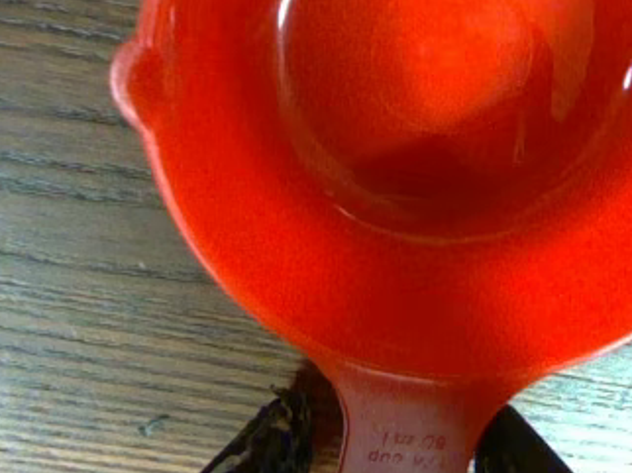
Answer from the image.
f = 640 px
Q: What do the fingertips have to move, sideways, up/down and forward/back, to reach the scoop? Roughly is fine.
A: That's 9 millimeters to the right, 52 millimeters up and 11 millimeters forward.
